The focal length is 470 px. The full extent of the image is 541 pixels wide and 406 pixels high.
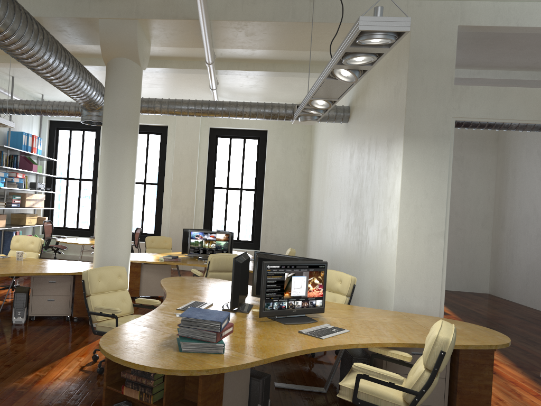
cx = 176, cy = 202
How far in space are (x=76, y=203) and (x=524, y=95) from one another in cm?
1591

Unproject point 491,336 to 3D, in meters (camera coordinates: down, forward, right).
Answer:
(1.22, 4.28, 2.88)

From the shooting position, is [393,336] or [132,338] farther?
[393,336]

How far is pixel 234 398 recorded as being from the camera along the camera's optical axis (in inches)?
140

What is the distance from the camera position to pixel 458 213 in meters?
12.2

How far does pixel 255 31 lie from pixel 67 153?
1382cm

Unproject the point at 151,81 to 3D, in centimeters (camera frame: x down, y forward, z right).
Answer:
(-269, 1034, -56)

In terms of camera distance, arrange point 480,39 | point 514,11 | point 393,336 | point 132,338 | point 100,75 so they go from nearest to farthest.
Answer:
point 132,338, point 393,336, point 514,11, point 480,39, point 100,75

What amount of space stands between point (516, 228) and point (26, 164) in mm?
11911

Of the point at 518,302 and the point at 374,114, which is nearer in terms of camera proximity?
the point at 374,114

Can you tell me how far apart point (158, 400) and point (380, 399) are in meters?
1.57

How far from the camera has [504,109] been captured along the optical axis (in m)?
5.59

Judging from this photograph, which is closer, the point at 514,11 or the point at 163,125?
the point at 514,11

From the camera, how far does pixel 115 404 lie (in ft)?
11.6

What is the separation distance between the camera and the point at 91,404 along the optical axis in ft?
13.1

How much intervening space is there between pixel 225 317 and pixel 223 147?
57.1 feet

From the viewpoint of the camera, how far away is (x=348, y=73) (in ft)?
12.1

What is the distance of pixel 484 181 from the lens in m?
12.1

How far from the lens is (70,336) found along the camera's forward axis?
5.93 m

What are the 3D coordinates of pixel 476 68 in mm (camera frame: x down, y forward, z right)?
(-2320, 8115, 5185)

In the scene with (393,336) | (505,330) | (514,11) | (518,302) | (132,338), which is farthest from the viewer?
(518,302)

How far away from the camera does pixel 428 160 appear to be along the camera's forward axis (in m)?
5.68

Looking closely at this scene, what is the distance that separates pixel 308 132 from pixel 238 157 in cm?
795
